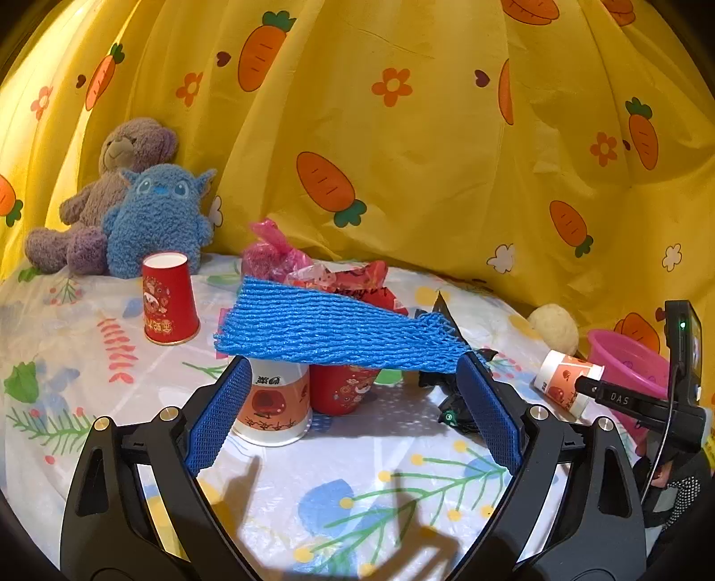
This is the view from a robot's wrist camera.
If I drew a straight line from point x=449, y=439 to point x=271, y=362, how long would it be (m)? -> 0.167 m
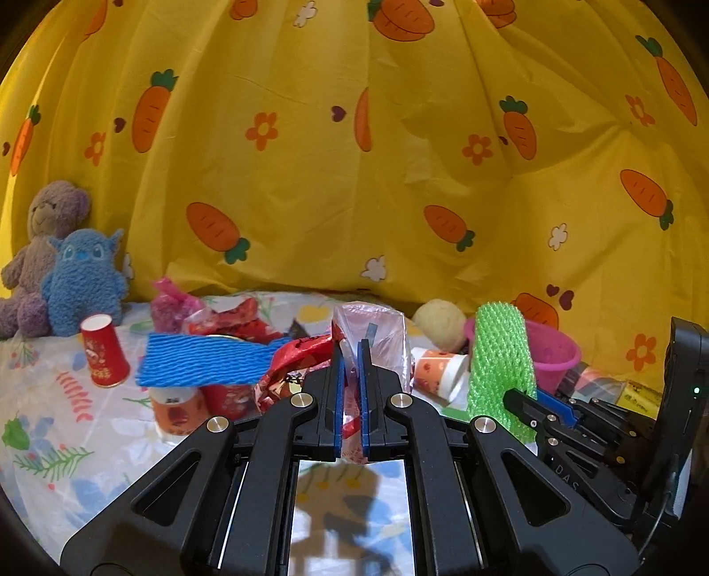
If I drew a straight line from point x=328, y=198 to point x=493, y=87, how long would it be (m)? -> 0.484 m
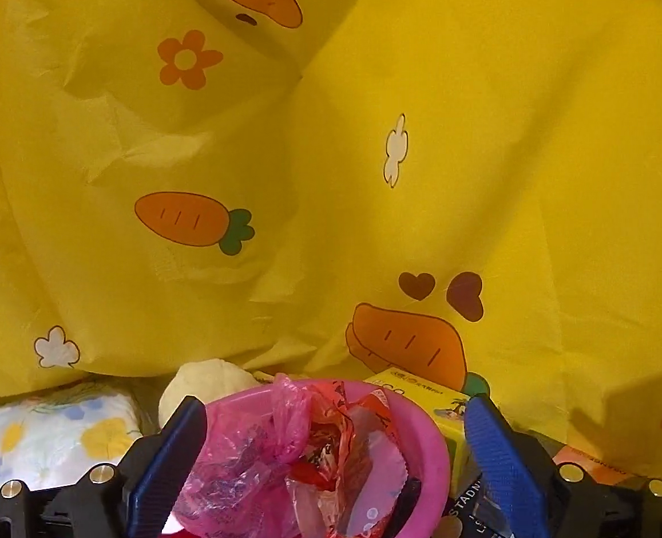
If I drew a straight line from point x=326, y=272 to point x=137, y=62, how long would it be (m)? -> 0.402 m
